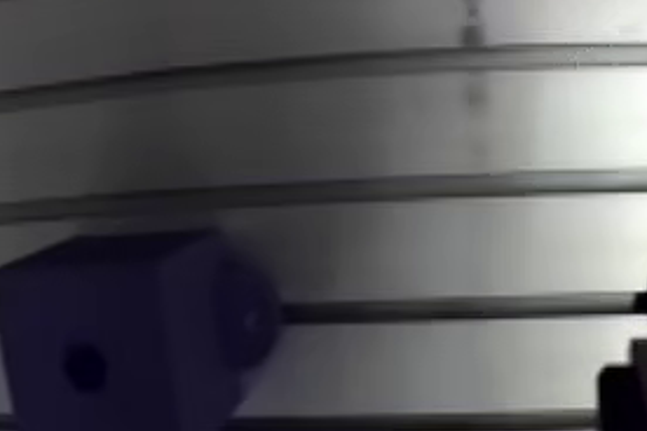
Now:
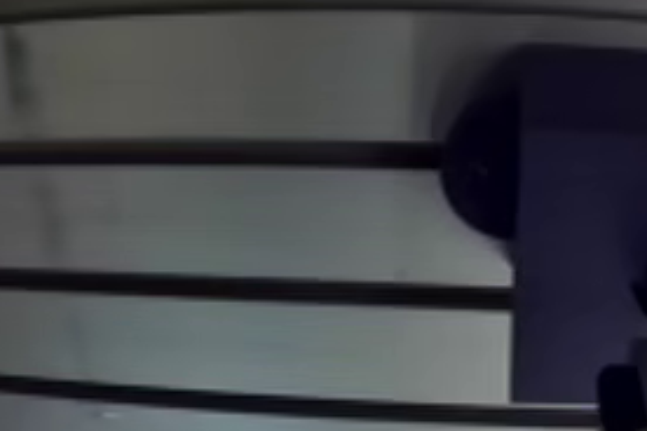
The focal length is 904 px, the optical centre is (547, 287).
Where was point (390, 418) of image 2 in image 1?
out of view
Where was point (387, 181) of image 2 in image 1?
hidden
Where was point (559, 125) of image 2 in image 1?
[13, 269]
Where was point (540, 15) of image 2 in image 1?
[80, 217]
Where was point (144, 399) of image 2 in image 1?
out of view
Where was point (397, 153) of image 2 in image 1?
hidden
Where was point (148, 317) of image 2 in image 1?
out of view
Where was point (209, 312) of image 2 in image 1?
out of view
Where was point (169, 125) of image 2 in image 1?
out of view
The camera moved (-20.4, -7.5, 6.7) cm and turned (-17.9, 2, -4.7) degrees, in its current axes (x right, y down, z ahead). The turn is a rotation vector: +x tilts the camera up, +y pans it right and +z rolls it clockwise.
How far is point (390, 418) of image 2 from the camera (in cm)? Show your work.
In image 1: out of view, so can't triangulate
Depth ~ 32.4 cm
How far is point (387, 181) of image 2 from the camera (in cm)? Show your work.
In image 1: hidden, so can't triangulate
Depth ~ 27.3 cm
